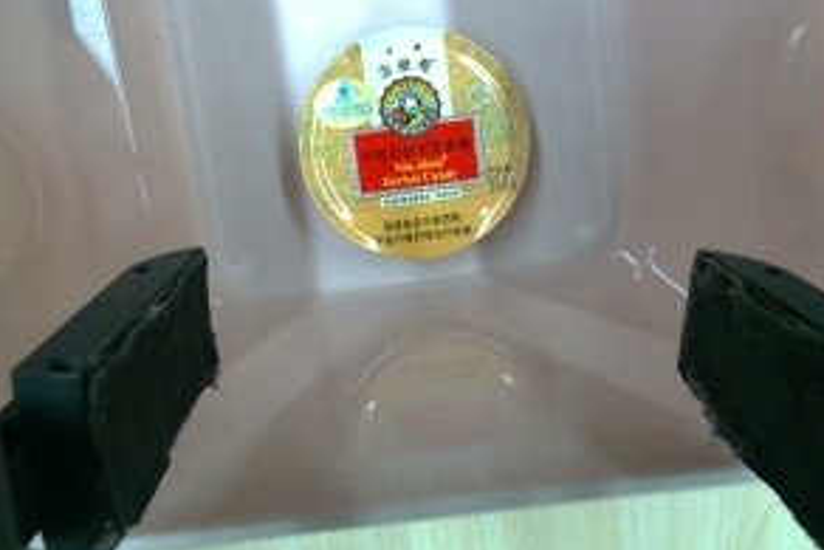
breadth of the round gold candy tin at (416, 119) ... 0.068 m.
